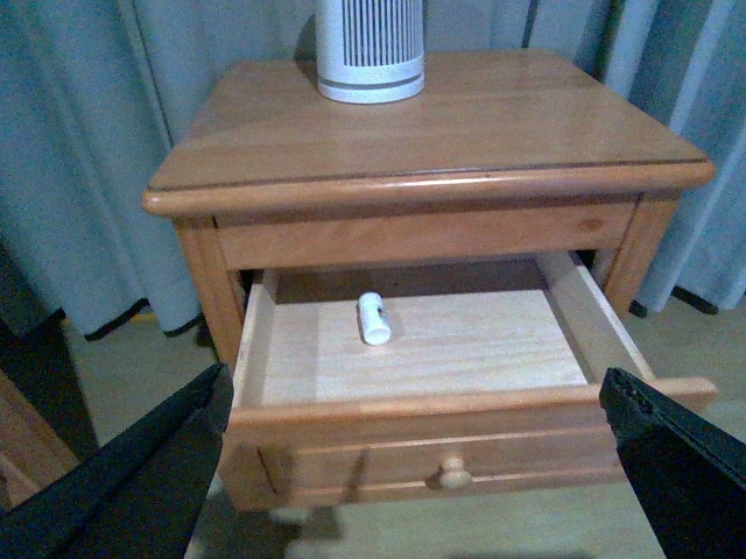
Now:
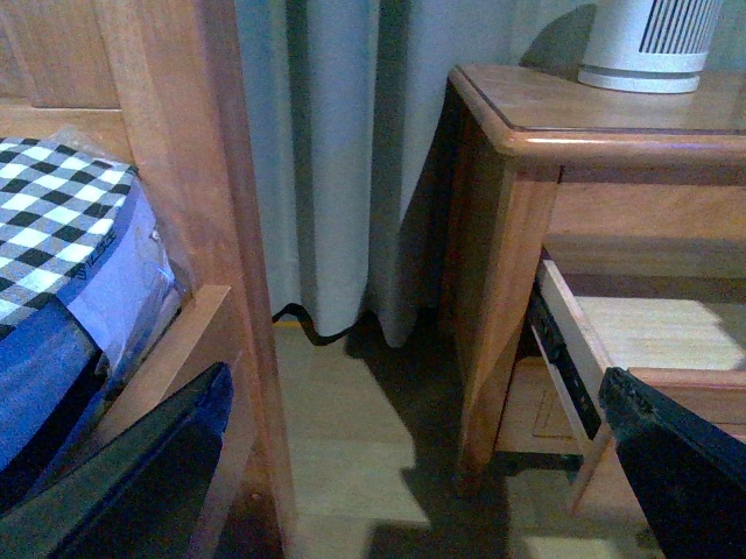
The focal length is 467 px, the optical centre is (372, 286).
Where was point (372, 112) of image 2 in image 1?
hidden
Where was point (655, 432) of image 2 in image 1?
on the gripper
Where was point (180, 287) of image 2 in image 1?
hidden
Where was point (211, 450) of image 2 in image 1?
on the gripper
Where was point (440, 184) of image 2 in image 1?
hidden
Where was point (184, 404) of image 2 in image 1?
on the gripper
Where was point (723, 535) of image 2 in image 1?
on the gripper
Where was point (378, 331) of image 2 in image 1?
hidden
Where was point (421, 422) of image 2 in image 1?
hidden
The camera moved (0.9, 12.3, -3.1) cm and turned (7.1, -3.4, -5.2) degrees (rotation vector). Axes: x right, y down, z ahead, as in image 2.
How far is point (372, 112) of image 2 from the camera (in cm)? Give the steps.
Same point in image 1: hidden, so can't triangulate
Depth ≈ 71.4 cm
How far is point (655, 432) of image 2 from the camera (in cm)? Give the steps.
Same point in image 1: it moves with the camera, so can't triangulate
Depth ≈ 8.4 cm
